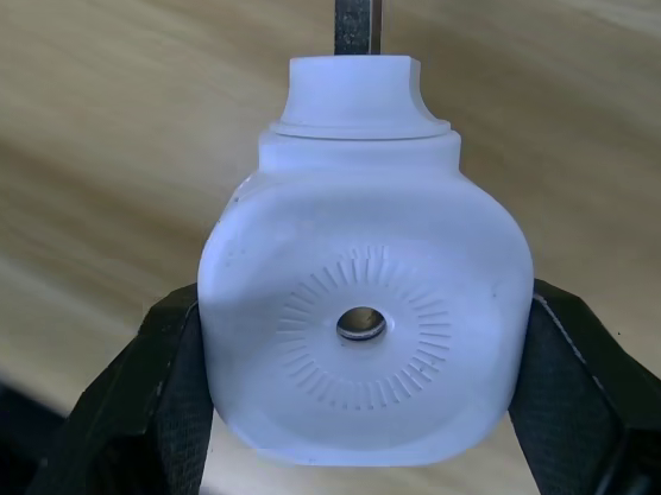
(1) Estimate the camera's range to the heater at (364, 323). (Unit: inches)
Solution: Maybe 3.3 in.
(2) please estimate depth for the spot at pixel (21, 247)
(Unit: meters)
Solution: 0.145 m from the camera.
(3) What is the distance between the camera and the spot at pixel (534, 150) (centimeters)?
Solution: About 10.8 cm.
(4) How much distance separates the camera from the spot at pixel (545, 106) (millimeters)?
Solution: The spot at pixel (545, 106) sits about 106 mm away.
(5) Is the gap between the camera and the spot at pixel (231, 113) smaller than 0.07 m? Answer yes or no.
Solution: No.
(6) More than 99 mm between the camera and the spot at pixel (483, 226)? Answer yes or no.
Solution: No.
